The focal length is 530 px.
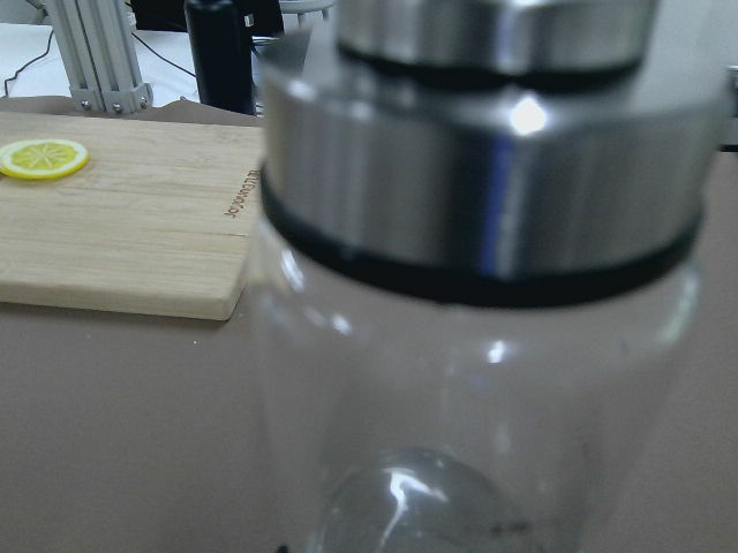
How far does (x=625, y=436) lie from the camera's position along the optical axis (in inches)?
9.92

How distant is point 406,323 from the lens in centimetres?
31.3

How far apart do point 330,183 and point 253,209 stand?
58mm

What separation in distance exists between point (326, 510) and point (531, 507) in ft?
0.279

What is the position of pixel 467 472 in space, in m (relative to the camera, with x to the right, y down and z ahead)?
(0.043, 0.087, 0.233)

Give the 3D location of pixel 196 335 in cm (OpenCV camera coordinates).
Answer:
(-9.7, 3.4, 29.8)

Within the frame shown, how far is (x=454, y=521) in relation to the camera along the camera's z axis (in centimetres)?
21.1

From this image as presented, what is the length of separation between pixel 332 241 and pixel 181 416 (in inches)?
5.98

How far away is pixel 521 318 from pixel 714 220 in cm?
20.6

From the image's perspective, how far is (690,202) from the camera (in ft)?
1.420

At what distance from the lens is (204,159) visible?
16.98 inches

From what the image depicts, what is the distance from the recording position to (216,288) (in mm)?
305

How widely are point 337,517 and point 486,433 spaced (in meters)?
0.080

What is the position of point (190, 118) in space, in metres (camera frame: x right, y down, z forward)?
(-0.174, -0.152, 0.516)

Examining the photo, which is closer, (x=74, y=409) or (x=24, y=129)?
(x=74, y=409)

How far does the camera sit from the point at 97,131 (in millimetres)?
467

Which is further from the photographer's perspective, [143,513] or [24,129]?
[24,129]

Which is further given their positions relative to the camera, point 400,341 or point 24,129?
point 24,129

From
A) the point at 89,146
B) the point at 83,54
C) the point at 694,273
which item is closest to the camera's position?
the point at 694,273

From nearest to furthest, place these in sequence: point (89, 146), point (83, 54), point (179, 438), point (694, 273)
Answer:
point (179, 438) < point (694, 273) < point (89, 146) < point (83, 54)

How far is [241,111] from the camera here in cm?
68.9

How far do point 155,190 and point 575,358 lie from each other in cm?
30.7

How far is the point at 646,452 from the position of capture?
0.245 m
